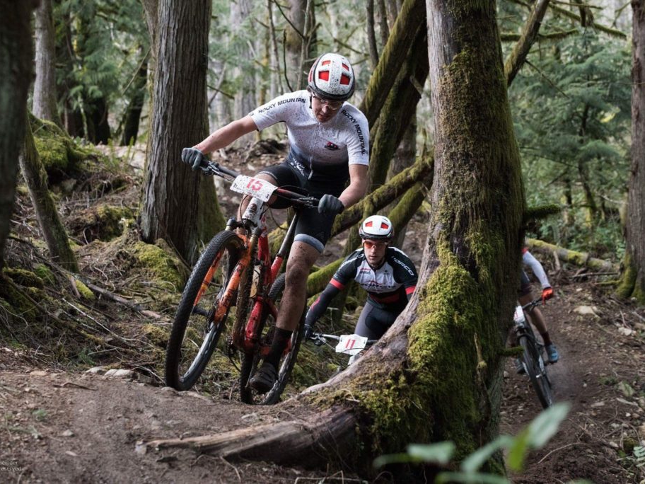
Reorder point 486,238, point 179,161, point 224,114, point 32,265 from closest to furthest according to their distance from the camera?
point 486,238 < point 32,265 < point 179,161 < point 224,114

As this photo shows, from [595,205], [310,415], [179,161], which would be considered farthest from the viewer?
[595,205]

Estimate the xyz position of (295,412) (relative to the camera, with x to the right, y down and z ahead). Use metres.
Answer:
(-0.17, 1.10, 4.63)

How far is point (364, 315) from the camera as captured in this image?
8.12m

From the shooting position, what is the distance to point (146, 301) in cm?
752

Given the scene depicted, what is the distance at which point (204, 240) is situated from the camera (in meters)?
9.73

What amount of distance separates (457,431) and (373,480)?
2.31 feet

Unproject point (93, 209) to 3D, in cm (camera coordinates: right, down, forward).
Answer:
(-313, -45, 981)

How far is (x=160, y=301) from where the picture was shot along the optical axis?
7.65 meters

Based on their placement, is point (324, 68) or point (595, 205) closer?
point (324, 68)

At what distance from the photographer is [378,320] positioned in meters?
7.96

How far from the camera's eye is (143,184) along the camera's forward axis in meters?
8.50

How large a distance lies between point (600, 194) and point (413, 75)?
9.96 metres

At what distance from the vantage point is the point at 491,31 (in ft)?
19.0

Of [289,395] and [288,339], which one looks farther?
[289,395]

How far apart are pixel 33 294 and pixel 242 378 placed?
6.73 ft

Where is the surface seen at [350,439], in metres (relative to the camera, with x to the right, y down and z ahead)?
(0.18, 1.24, 4.52)

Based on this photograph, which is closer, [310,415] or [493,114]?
[310,415]

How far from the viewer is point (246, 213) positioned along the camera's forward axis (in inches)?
216

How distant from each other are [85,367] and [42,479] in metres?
2.54

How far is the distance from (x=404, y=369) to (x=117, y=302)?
11.8ft

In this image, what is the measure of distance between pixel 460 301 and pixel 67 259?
4237 mm

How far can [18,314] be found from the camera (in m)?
6.12
